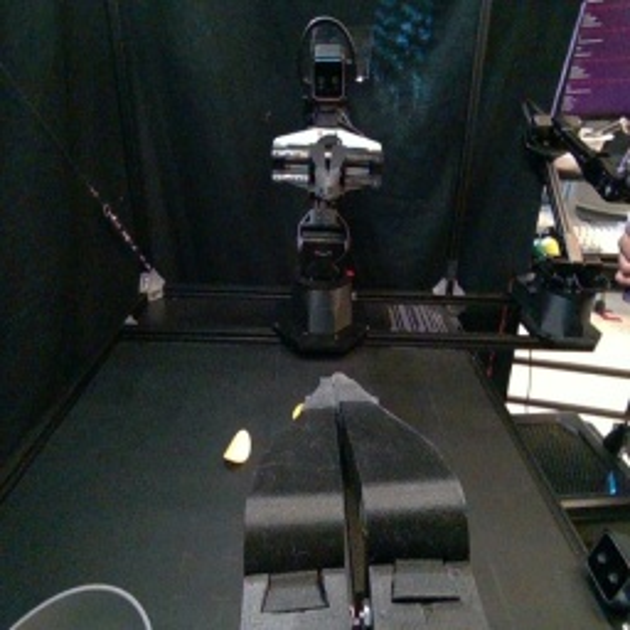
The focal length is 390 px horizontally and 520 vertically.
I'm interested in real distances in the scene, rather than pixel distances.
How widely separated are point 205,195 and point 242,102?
0.205m

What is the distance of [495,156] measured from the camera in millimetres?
956

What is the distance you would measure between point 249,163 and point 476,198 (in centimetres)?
58.6

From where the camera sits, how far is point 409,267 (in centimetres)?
103.9

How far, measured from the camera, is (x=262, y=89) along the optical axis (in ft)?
3.082

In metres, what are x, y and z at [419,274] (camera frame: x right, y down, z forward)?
(0.283, -0.082, 1.044)

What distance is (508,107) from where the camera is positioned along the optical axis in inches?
36.20

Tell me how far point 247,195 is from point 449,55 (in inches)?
21.72

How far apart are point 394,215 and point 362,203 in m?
0.087

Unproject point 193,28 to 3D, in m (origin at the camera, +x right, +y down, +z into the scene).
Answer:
(-0.289, -0.508, 0.905)

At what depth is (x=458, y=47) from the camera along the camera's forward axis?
88.5 centimetres

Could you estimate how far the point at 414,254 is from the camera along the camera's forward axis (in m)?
1.029

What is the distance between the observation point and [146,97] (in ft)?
3.129

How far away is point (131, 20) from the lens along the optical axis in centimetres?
90.5

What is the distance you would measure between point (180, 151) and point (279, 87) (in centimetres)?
28.3

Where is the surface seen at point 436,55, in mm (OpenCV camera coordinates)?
(284, -453, 892)

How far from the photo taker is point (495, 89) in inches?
35.78

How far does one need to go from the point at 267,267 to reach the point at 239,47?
41.2 centimetres
